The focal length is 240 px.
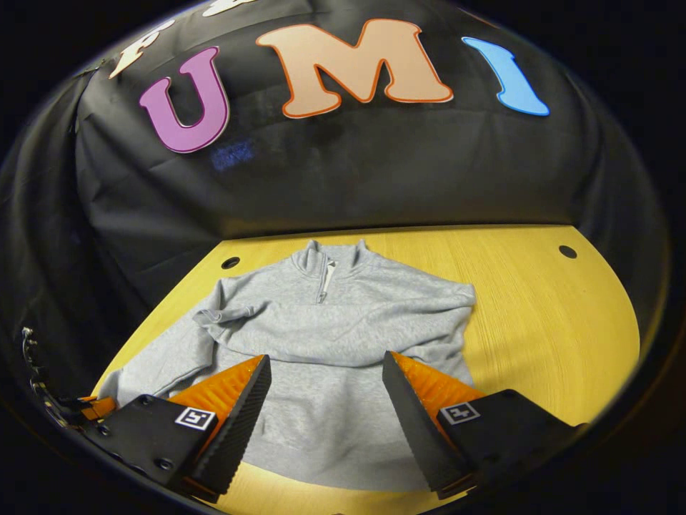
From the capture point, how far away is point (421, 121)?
0.394 metres

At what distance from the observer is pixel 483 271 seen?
0.380 metres

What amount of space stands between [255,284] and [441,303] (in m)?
0.375

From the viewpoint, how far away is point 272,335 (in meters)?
0.304

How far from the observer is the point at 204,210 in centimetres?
59.8

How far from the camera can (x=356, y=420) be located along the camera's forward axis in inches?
7.52

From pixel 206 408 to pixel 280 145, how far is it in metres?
0.548

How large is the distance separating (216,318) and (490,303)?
44.7cm

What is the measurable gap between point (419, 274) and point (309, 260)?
23.7 cm

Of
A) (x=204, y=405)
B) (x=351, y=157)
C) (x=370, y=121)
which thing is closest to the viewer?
(x=204, y=405)

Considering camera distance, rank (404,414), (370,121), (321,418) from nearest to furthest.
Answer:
1. (404,414)
2. (321,418)
3. (370,121)

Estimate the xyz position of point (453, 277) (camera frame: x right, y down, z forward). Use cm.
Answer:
(20.5, 4.0, 38.9)

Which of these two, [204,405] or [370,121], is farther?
[370,121]

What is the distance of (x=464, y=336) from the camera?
10.81 inches

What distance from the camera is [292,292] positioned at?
434 millimetres

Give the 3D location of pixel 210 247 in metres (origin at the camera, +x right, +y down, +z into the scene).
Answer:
(-0.449, -0.043, 0.688)

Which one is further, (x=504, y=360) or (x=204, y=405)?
(x=504, y=360)

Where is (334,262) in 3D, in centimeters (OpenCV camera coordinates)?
(-1.7, 1.3, 48.1)

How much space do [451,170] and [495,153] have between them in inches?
5.22

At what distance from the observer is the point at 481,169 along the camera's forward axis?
428 millimetres

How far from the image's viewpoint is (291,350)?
27.5 cm

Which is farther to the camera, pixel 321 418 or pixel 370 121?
pixel 370 121

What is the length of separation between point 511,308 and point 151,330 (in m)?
0.723
